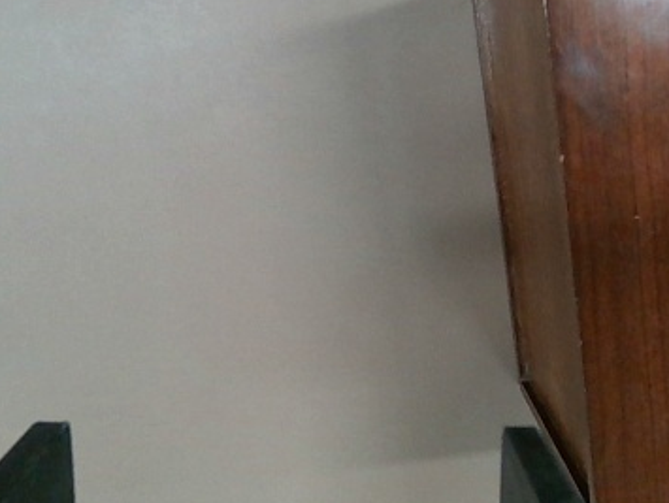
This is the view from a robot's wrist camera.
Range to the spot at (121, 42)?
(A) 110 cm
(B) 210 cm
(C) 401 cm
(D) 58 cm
D
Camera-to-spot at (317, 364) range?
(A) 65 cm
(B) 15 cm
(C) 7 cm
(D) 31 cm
A
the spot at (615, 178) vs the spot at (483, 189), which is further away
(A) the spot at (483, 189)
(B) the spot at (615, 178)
A
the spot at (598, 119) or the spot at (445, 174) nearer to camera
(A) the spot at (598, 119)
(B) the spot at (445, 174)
A
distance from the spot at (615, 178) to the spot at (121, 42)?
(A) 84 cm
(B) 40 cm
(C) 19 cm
B
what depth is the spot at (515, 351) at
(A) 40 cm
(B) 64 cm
B
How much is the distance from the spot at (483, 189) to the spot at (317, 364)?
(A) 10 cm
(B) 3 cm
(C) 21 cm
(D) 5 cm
C
